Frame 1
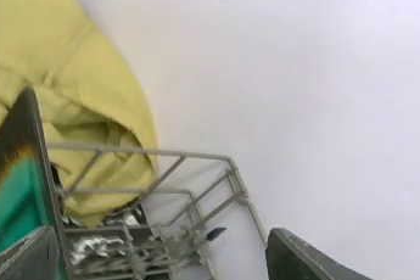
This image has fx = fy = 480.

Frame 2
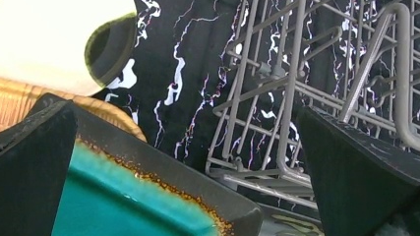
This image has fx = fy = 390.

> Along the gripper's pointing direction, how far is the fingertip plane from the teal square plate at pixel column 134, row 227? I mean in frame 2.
About 1.3 centimetres along the axis.
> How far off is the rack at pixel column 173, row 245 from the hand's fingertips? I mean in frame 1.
39.3 centimetres.
